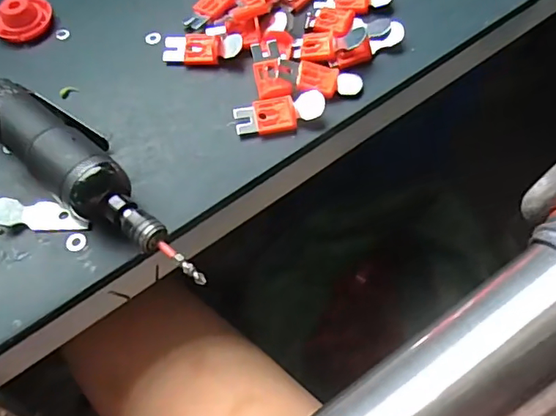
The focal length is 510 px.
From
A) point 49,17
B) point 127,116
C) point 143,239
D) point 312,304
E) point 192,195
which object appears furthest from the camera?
point 312,304

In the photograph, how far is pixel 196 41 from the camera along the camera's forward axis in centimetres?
39.9

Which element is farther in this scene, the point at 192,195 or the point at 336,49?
the point at 336,49

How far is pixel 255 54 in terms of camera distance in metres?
0.380

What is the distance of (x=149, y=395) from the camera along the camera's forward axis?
34.8 centimetres

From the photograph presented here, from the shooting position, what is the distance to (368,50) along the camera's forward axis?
15.28 inches

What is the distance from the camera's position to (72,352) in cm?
38.1

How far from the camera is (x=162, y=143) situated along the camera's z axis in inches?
14.34

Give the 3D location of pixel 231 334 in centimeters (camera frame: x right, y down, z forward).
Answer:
(-3.5, 9.4, 38.3)

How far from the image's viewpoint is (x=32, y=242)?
1.071ft

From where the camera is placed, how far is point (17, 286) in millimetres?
311

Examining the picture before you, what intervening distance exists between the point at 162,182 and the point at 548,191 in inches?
9.23

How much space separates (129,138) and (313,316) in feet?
1.263

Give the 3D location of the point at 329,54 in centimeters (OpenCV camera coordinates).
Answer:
(3.9, -11.5, 38.6)

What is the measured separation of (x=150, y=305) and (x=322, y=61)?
0.223 m

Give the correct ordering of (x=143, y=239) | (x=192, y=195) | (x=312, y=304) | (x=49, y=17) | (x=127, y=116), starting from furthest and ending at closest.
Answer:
(x=312, y=304), (x=49, y=17), (x=127, y=116), (x=192, y=195), (x=143, y=239)

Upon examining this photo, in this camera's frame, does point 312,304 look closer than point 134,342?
No

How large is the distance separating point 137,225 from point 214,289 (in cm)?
46.8

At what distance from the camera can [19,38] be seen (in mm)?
414

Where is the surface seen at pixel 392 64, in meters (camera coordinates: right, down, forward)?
(0.087, -0.109, 0.390)

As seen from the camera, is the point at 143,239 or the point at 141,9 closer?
the point at 143,239

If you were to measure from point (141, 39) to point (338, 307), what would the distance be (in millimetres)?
416

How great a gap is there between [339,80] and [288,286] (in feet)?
1.141
